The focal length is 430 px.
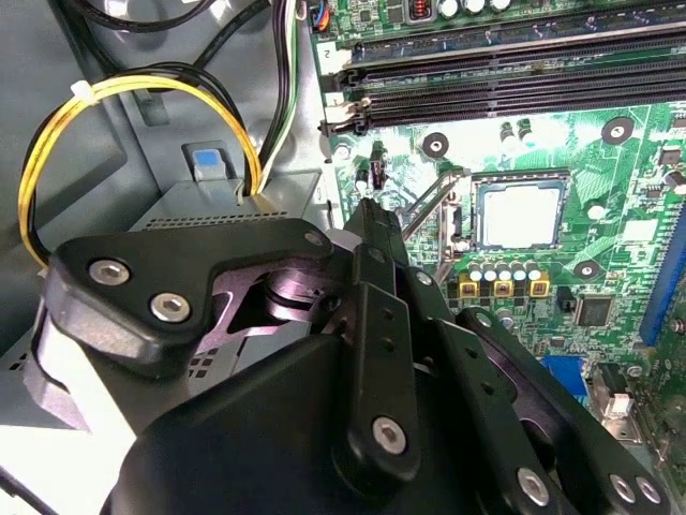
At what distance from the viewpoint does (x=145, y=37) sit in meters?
0.198

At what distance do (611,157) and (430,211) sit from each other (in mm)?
82

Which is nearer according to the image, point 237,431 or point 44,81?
point 237,431

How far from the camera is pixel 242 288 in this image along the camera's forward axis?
3.94 inches

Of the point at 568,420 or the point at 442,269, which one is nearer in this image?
the point at 568,420

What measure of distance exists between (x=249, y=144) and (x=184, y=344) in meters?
0.127

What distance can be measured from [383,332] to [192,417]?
41mm

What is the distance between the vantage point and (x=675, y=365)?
208 mm

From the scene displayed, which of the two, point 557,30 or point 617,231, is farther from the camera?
point 617,231

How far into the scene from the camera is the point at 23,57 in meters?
0.166

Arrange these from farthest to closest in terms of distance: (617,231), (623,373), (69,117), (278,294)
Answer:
(623,373) → (617,231) → (69,117) → (278,294)

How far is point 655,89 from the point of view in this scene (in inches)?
6.41

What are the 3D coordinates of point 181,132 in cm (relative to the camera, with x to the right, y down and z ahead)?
(-8.5, -6.5, 22.4)

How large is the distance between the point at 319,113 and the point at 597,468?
0.176 m

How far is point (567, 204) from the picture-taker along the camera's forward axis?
0.202 metres

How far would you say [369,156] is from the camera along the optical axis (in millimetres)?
205

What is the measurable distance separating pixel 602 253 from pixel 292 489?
214 mm

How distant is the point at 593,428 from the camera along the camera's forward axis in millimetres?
92

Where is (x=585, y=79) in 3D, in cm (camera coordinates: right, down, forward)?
(9.6, -6.9, 16.6)

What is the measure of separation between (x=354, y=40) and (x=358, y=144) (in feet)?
0.149

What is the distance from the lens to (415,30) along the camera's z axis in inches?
6.59

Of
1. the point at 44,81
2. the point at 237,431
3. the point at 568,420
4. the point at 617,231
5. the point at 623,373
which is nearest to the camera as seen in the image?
the point at 237,431

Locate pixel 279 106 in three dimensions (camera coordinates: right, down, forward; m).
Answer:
(-0.028, -0.066, 0.189)
